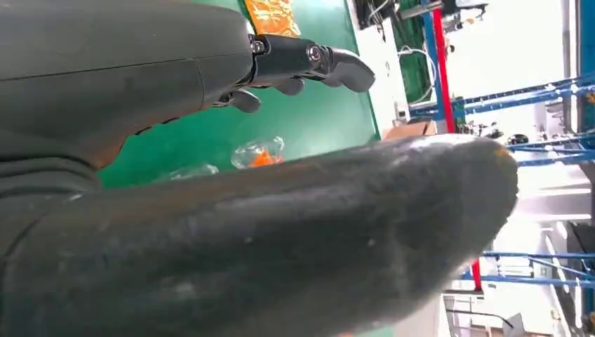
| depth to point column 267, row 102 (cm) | 43.2 |
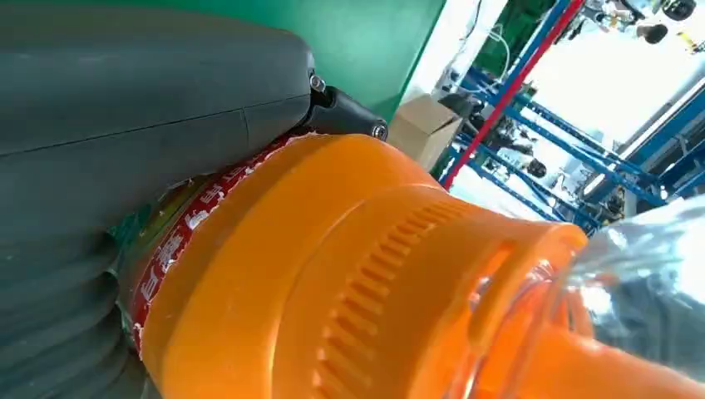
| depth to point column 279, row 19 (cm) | 40.1 |
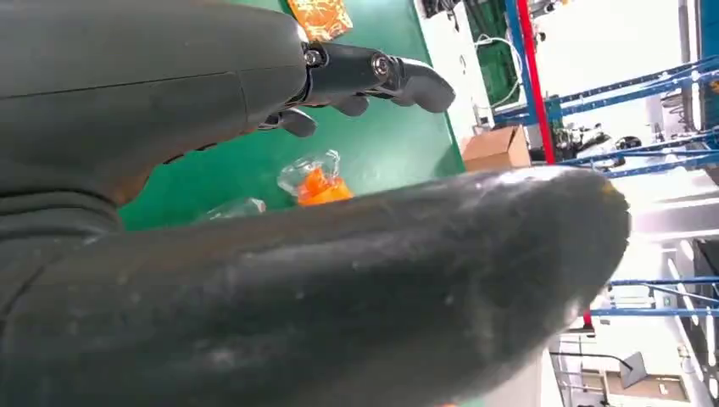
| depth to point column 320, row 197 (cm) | 35.0 |
